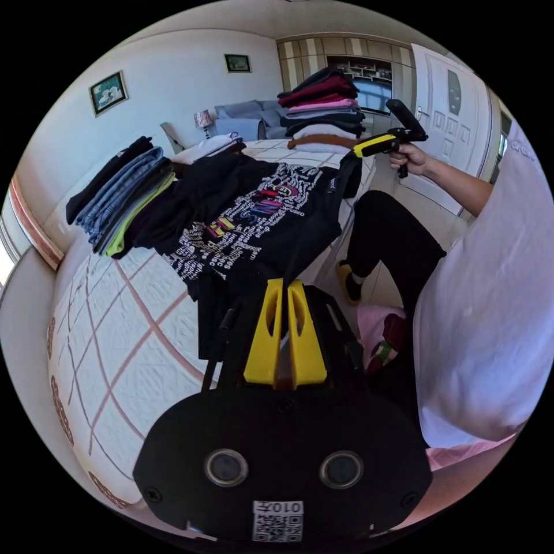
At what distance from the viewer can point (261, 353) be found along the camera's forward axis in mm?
71

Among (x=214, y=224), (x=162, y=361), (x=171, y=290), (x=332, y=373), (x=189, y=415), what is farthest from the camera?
(x=214, y=224)

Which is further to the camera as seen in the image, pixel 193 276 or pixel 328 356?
pixel 193 276

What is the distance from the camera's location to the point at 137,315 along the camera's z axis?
29.7 cm

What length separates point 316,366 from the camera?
0.065 meters

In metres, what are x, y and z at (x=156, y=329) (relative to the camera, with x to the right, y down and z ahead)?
(-0.258, 0.098, 0.276)

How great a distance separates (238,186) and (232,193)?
38mm

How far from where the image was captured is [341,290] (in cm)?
105.5

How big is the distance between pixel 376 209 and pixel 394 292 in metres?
0.790

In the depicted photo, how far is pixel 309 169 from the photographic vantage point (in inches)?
19.65

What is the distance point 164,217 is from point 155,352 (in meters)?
0.418

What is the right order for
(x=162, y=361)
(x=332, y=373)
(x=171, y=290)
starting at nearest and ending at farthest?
(x=332, y=373), (x=162, y=361), (x=171, y=290)

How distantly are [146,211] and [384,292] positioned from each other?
1.442 metres

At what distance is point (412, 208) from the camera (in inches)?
58.01

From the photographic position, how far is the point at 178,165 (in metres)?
0.589

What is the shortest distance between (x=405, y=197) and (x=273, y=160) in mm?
2009

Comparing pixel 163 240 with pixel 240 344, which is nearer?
pixel 240 344

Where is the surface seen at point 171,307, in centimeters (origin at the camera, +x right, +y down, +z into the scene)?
(-23.2, 5.4, 30.0)

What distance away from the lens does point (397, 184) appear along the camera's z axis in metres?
1.765

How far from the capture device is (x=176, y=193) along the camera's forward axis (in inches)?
21.44

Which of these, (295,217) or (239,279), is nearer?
(239,279)

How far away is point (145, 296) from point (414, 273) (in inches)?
30.28

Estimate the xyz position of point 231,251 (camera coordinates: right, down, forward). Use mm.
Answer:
(-111, -71, 361)
